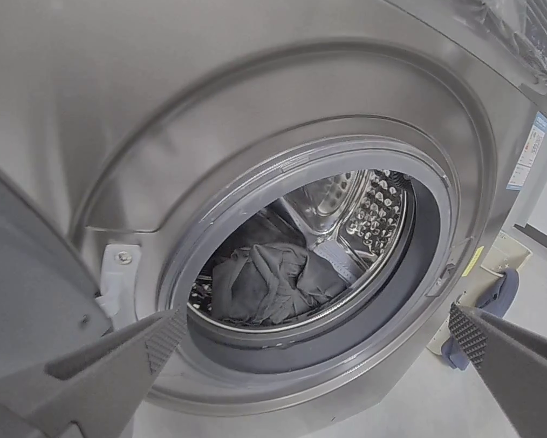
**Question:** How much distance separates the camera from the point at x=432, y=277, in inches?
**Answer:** 13.0 in

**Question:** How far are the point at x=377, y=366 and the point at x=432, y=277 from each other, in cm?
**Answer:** 19.2 cm

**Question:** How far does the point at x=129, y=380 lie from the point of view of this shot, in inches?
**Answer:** 3.1 in

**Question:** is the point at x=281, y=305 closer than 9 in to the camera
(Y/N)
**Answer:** N

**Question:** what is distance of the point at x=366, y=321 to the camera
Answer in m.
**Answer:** 0.385 m

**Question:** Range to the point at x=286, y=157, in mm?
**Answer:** 175 mm

